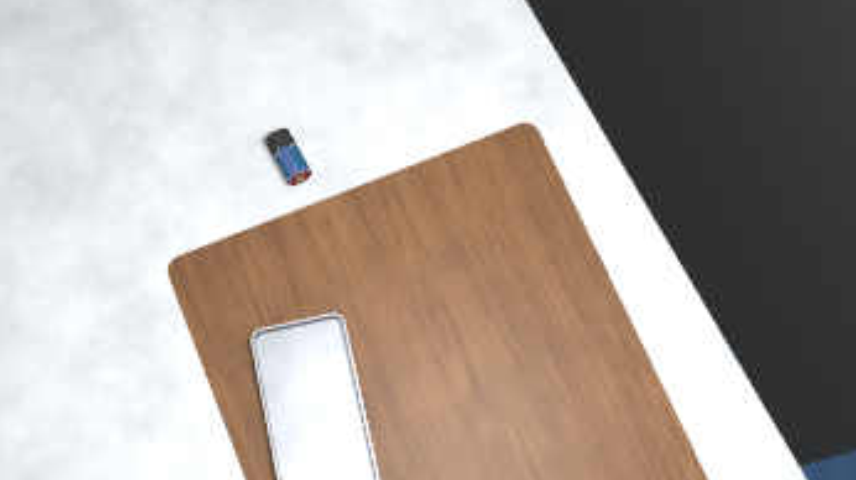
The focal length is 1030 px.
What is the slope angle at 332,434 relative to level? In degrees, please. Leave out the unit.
0
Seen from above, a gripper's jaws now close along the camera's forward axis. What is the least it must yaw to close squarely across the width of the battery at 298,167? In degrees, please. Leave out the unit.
61
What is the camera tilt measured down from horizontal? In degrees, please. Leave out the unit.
71
